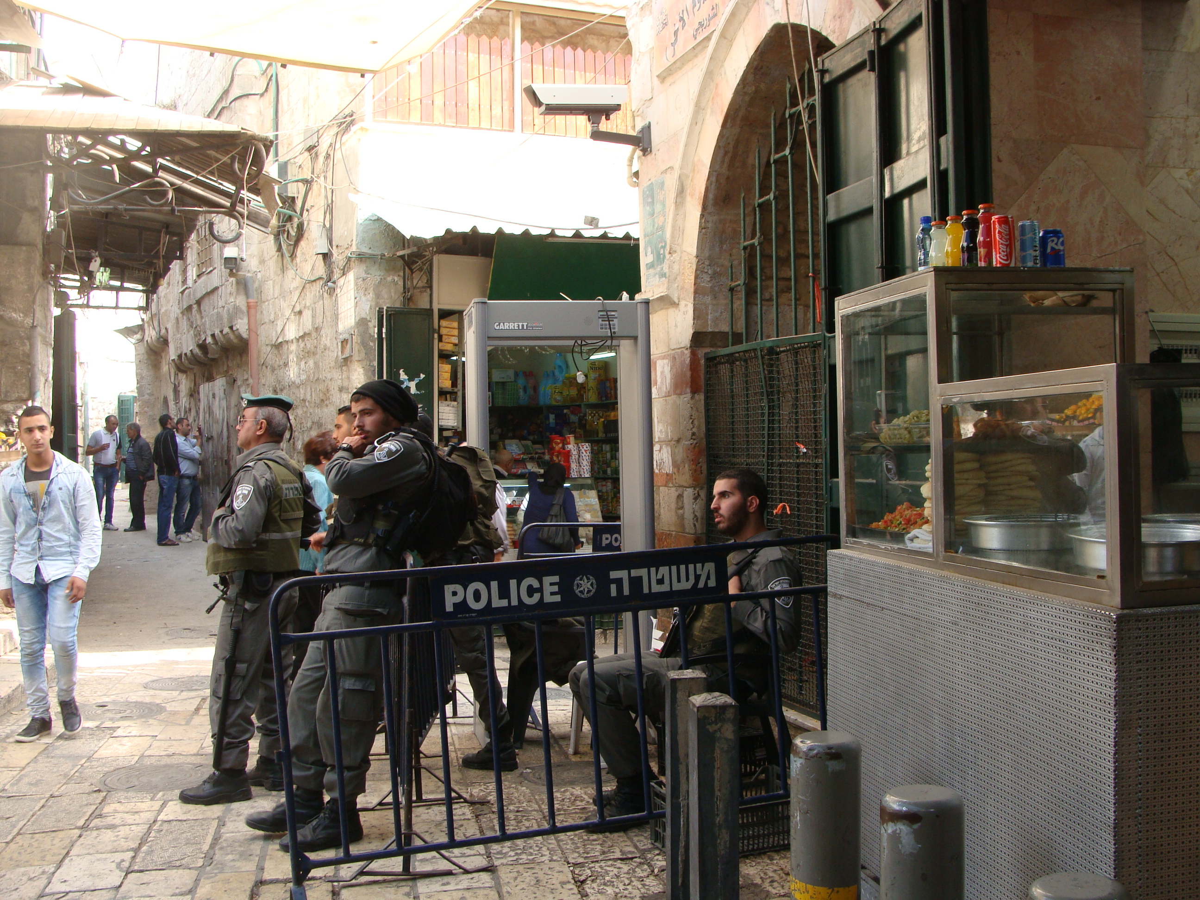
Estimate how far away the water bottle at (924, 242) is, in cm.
366.4
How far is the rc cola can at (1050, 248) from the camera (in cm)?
351.4
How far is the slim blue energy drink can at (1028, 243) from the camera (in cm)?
345.1
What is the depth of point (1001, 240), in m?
3.29
